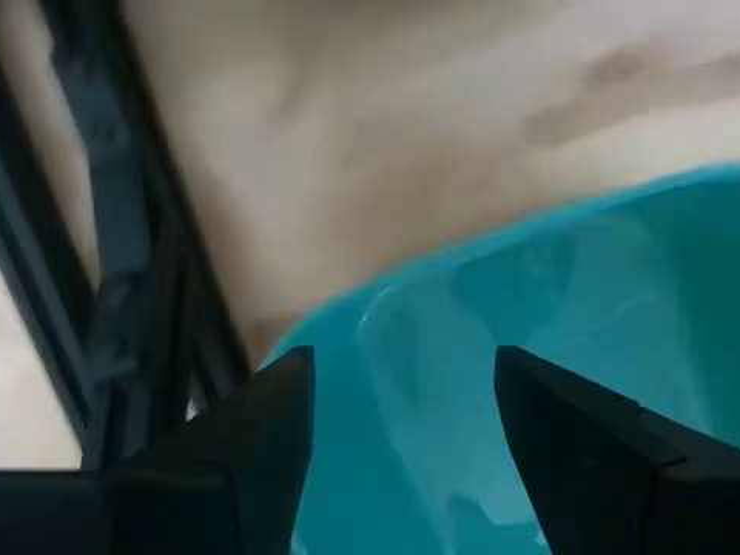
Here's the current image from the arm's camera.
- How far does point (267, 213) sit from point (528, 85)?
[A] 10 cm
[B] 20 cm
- A
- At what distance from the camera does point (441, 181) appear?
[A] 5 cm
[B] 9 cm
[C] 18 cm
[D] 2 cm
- C
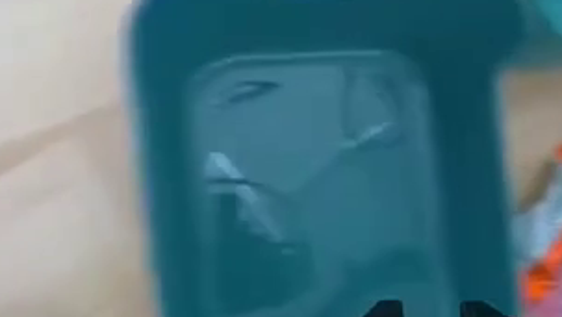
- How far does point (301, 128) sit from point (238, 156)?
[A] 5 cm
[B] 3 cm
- B
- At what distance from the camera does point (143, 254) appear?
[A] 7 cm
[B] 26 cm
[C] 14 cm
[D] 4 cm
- B
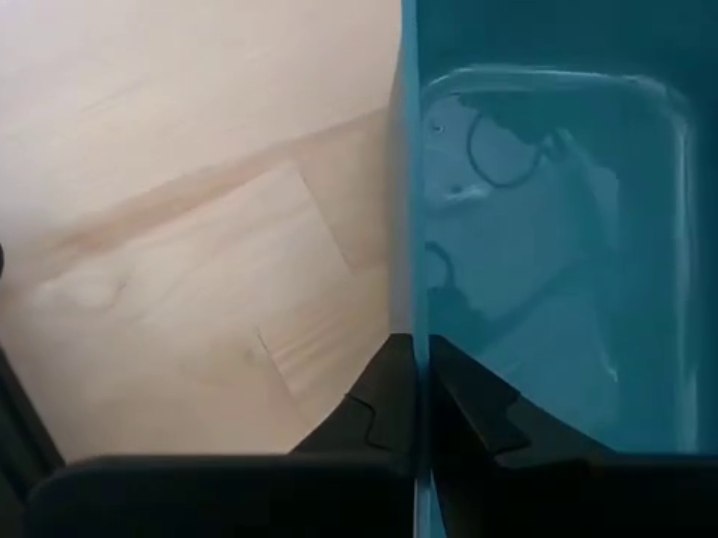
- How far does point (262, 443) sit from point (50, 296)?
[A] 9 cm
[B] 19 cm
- A
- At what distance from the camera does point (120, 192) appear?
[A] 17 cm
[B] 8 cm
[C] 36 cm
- A
